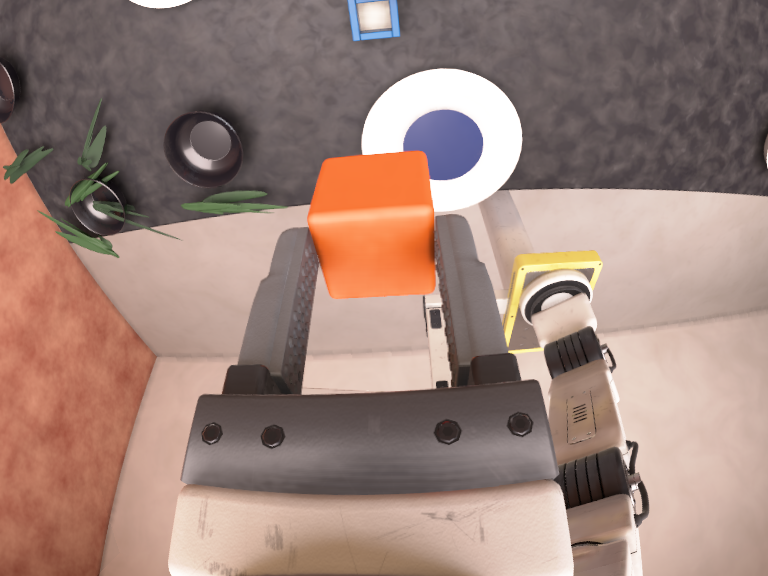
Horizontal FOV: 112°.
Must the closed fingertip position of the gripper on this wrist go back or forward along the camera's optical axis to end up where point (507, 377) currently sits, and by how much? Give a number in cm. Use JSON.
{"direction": "back", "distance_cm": 5.0}

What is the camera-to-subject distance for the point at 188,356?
2.71 metres

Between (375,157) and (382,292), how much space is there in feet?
0.16

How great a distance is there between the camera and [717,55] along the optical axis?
48.1 centimetres

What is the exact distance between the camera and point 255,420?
0.07 meters

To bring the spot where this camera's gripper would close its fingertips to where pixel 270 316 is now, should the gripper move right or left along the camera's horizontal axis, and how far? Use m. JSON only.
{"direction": "left", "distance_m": 0.026}

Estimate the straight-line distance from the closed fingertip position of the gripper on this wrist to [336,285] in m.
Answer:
0.02

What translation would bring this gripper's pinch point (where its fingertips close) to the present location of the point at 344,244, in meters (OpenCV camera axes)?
(-0.009, 0.002, -0.004)

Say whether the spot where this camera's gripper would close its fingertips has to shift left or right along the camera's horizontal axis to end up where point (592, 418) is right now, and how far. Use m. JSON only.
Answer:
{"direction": "right", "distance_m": 0.222}

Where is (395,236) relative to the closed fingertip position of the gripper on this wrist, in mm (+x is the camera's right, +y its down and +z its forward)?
(7, 0, -7)

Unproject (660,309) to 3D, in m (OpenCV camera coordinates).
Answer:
(1.967, 0.153, 2.301)

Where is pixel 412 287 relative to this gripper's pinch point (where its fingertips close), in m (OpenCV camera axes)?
(0.013, 0.016, 0.010)

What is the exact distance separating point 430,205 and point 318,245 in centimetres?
3.8

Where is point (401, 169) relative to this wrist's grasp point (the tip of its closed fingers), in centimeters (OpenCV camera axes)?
(0.9, -2.5, 0.2)

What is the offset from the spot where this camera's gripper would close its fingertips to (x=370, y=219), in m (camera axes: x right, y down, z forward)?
(-0.001, -0.005, -0.012)

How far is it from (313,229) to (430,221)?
3.7cm

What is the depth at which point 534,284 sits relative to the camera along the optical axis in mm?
623

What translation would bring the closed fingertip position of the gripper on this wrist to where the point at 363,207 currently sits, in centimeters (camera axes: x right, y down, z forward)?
(-0.3, -0.8, -1.2)

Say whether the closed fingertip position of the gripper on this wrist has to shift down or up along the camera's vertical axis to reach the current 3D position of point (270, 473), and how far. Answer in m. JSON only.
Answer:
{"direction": "down", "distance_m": 0.049}

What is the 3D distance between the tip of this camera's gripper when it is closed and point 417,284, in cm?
2.3
